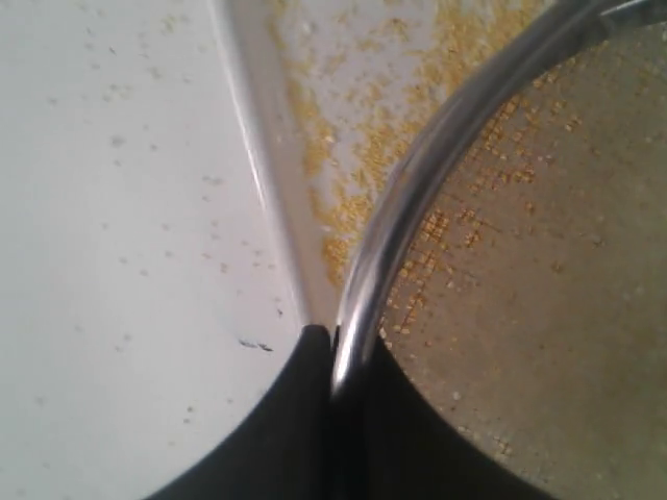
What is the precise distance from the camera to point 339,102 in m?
0.199

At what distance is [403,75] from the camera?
0.200 metres

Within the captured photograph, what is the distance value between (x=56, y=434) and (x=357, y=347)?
6.67 inches

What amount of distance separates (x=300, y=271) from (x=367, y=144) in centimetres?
5.6

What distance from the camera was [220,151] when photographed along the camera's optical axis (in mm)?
199

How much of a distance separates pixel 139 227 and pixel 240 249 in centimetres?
3.9

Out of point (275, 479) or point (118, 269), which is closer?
point (275, 479)

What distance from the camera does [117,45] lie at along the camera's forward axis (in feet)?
0.632

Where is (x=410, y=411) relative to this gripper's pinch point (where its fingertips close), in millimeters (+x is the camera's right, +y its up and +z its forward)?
(11, 3, -39)

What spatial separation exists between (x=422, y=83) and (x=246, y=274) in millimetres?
102

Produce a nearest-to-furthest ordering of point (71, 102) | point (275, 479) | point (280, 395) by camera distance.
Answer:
point (275, 479) → point (280, 395) → point (71, 102)

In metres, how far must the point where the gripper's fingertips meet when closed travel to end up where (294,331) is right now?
0.087

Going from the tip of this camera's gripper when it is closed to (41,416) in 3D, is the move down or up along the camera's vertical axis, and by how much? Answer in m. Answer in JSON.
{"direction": "down", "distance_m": 0.042}

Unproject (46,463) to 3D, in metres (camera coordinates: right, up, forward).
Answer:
(-0.113, -0.094, 0.205)

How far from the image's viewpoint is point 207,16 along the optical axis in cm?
19.4

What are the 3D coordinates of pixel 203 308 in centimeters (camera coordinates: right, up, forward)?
(-5.1, -3.3, 20.4)

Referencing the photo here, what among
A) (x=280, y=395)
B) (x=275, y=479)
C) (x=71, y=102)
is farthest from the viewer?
(x=71, y=102)

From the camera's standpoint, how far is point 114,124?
0.639 feet

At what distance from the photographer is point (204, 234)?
201mm

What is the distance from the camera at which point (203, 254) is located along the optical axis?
202 mm

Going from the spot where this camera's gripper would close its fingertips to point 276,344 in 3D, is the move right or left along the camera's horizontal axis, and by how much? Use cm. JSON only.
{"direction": "left", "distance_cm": 2.4}

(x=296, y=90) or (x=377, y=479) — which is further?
(x=296, y=90)

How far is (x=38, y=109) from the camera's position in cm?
19.2

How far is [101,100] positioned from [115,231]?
5.0 centimetres

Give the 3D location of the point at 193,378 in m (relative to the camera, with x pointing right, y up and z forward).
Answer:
(-0.056, -0.061, 0.207)

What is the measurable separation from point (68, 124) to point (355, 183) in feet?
0.362
